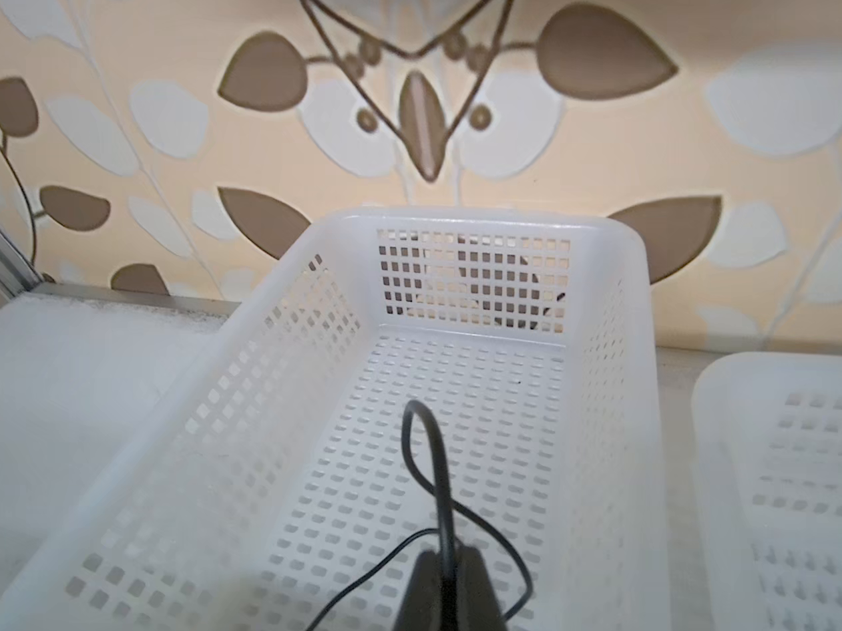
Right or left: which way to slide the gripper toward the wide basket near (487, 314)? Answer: right
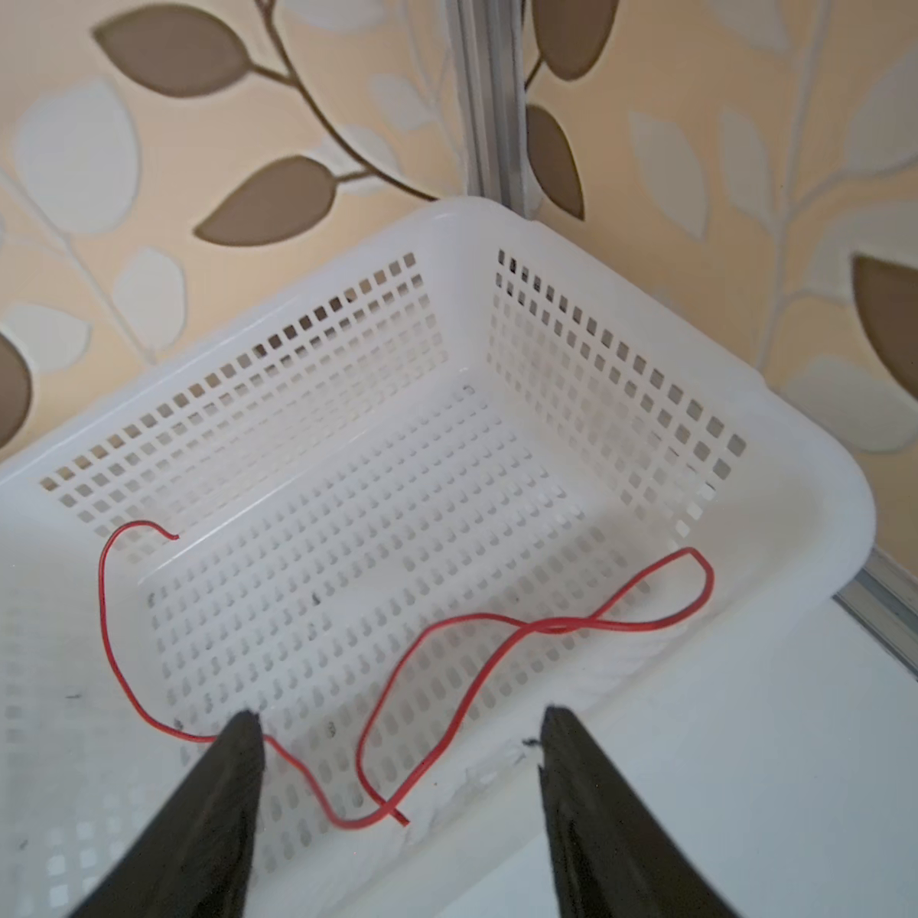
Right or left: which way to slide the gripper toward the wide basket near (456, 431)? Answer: right
